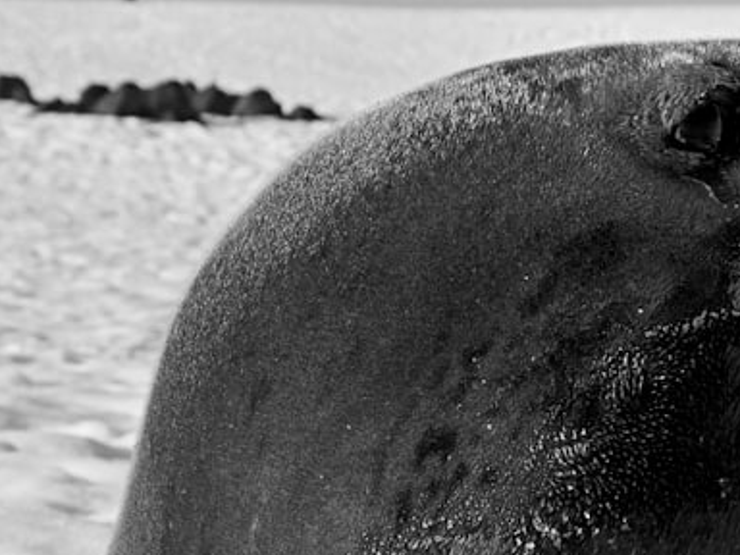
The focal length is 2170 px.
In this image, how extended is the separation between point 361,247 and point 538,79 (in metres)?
0.29

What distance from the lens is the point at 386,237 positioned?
7.33ft

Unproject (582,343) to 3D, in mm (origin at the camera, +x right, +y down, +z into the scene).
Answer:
(211, 66, 2143)

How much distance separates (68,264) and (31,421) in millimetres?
6080

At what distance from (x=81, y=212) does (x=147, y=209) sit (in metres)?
0.66

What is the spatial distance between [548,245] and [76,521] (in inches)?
145

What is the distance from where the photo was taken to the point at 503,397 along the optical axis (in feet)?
6.98

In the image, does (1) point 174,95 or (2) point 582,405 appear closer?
(2) point 582,405

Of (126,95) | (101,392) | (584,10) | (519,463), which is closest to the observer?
(519,463)

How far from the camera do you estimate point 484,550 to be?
2.09 m

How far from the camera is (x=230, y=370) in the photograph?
224 centimetres

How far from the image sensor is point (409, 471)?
6.96 feet

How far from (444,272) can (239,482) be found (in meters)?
0.29

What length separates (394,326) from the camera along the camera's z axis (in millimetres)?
2180

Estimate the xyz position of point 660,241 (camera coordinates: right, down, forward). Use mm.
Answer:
(295, -36, 2195)

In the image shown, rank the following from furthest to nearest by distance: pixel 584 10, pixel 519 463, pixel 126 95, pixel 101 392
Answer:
1. pixel 584 10
2. pixel 126 95
3. pixel 101 392
4. pixel 519 463

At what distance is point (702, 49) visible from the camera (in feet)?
7.81

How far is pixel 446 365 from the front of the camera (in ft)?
7.05

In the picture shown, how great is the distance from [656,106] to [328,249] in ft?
1.25

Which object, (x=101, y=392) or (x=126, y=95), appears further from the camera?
(x=126, y=95)

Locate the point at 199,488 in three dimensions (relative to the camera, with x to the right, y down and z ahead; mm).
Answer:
(-174, 215, 2224)

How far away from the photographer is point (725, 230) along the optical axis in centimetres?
220

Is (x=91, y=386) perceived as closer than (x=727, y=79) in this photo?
No
